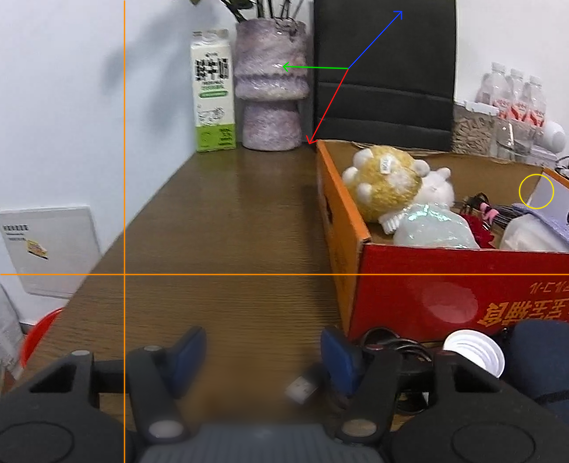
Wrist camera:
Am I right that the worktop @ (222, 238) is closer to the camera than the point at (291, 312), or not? No
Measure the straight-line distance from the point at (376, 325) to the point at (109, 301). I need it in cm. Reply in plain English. About 19.3 centimetres, straight-line.
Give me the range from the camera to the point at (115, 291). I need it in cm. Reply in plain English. Approximately 23.5 centimetres.
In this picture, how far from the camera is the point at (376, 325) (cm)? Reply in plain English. Estimated at 17.9 centimetres.
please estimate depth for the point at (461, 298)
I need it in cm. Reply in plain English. Roughly 16.7 centimetres from the viewpoint.
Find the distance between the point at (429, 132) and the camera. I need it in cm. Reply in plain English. The point at (429, 132) sits about 55.4 centimetres away.
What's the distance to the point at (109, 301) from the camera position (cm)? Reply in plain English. 22.4 centimetres.
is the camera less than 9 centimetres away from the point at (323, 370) No
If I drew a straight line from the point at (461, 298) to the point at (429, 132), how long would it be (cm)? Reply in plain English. Roughly 47.7 centimetres.
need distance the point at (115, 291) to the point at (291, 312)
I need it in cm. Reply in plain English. The distance is about 14.1 centimetres.
